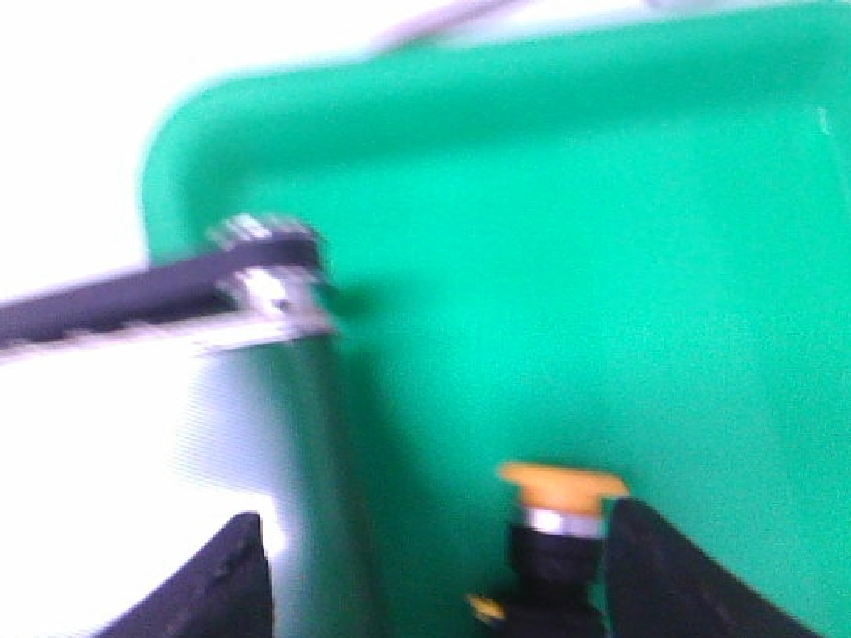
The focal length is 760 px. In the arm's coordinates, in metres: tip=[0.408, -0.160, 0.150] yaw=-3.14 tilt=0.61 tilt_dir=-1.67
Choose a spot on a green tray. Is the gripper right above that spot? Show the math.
Green tray: pixel (632, 249)
Going straight down, the gripper lands at: (422, 556)
Gap right in the image ≈ 0.074 m
Gap up in the image ≈ 0.102 m
Image right, in the arm's axes = (cos(yaw), sin(yaw)) = (cos(-3.14), sin(-3.14)) = (-1.000, -0.002)
Image up, in the arm's axes = (-sin(yaw), cos(yaw)) = (0.002, -1.000)
Move = gap right × image right + gap up × image up = 0.074 × (-1.000, -0.002) + 0.102 × (0.002, -1.000) = (-0.074, -0.102) m
New position = tip + move = (0.408, -0.160) + (-0.074, -0.102) = (0.334, -0.262) m
Distance to move = √((-0.074)² + (-0.102)²) = 0.126 m
Lined up (within 0.02 m)? 0.126 ≥ 0.02, so no
